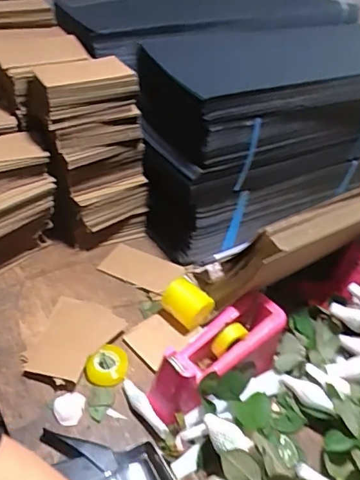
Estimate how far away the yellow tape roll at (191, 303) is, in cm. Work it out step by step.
Edges: (168, 285), (206, 320)
True size ≈ 7.9 cm
Apparent size = √((206 − 168)² + (320 − 285)²) = 52 px
Focal length ≈ 470 px
Distance from the camera = focal length × true size / apparent size = 470 × 7.9 / 52 = 71.4 cm
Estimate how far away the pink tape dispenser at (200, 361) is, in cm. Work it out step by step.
Edges: (149, 403), (284, 312)
True size ≈ 21.7 cm
Apparent size = √((284 − 149)² + (403 − 312)²) = 163 px
Distance from the camera = focal length × true size / apparent size = 470 × 21.7 / 163 = 62.6 cm
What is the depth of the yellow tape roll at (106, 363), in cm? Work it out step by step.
Edges: (84, 365), (128, 365)
True size ≈ 6.1 cm
Apparent size = 128 − 84 = 44 px
Distance from the camera = focal length × true size / apparent size = 470 × 6.1 / 44 = 65.2 cm
